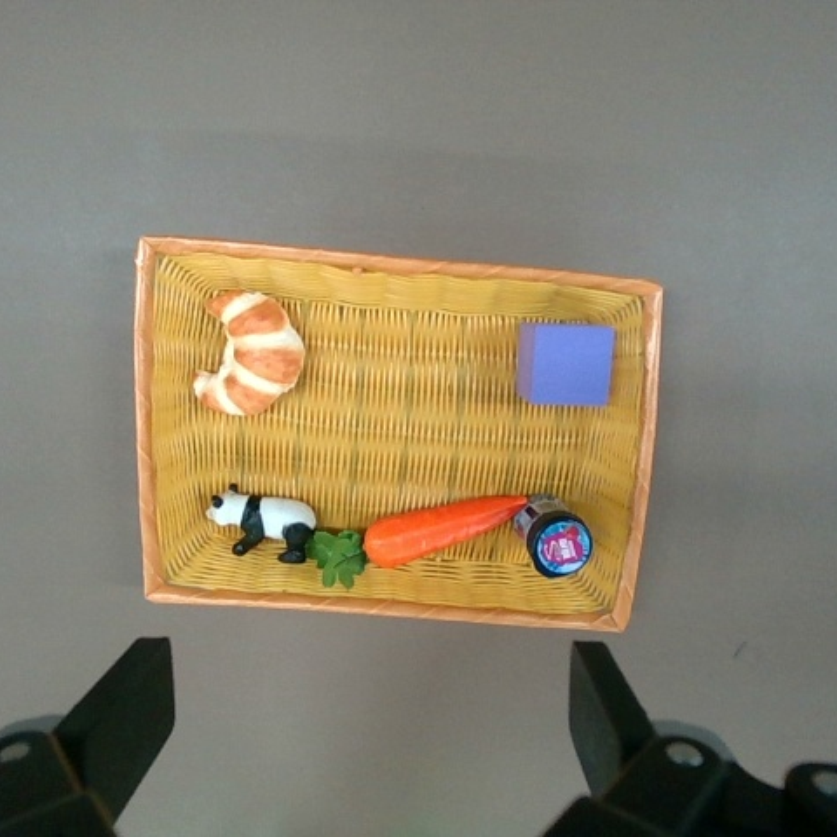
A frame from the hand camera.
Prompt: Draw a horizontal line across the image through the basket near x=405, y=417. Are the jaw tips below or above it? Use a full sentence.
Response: In the image, the jaw tips are below the basket near x=405, y=417.

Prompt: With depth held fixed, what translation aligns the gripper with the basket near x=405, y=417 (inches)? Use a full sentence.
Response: The sideways and vertical offset from the gripper's axis to the basket is 0.1 inches to the right and 1.3 inches up.

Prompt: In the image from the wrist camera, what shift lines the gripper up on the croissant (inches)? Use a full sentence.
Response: Lining the jaws up with the croissant requires a translation of 4.2 inches to the left and 3.3 inches up.

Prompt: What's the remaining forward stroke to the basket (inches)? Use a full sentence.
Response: The forward distance from the fingertips along the gripper's axis to the basket is 16.5 inches.

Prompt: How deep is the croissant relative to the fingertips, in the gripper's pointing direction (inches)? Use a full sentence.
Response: Along where the gripper points, the separation between its tips and the croissant is 14.2 inches.

